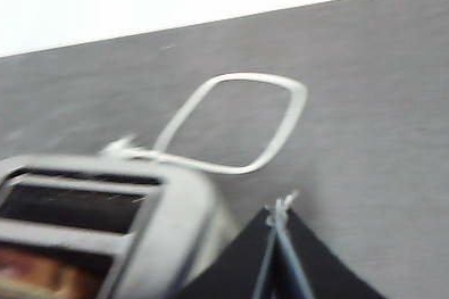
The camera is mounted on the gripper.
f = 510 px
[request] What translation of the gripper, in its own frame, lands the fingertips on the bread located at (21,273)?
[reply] 19.2 centimeters to the left, 17.0 centimeters down, 19.4 centimeters forward
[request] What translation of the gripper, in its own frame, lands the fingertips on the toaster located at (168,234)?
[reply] 8.5 centimeters to the left, 14.5 centimeters down, 20.6 centimeters forward
